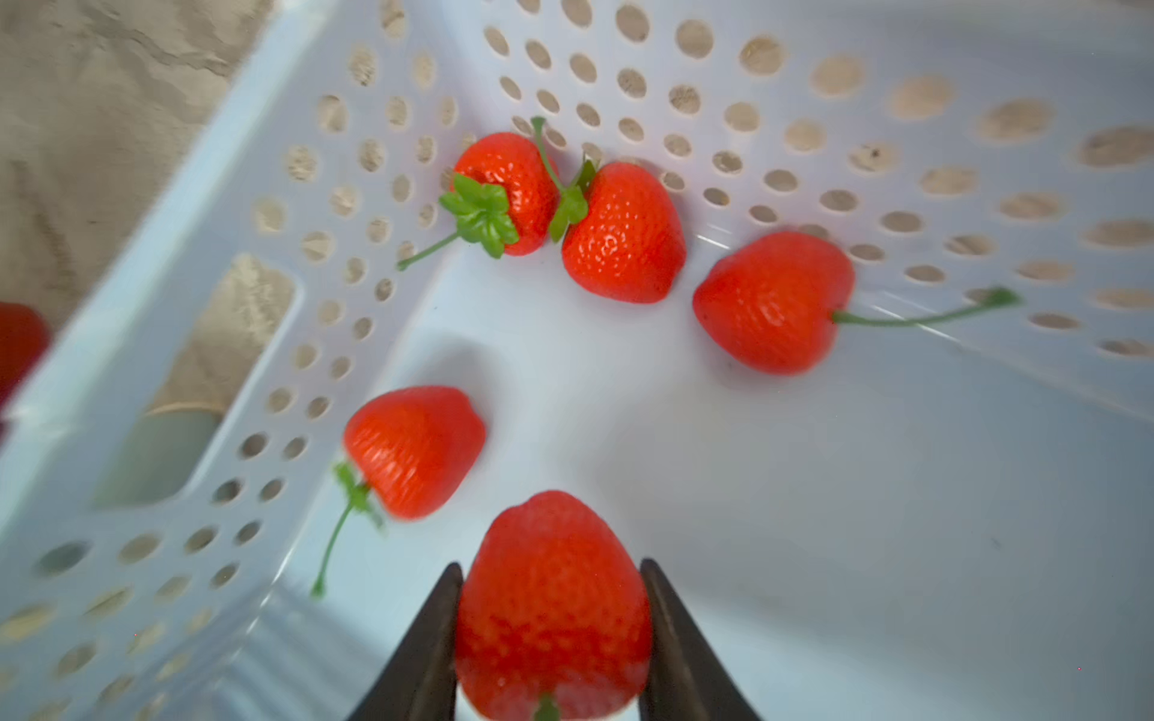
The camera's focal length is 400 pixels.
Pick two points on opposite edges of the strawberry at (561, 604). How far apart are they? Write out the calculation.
Actual size ~ 3.6 cm
Edges: (458, 607), (648, 602)
Size in the image = sqrt((648 - 458)**2 + (607 - 602)**2) = 190 px
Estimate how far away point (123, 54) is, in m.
0.259
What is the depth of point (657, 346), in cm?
14.1
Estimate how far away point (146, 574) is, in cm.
11.0
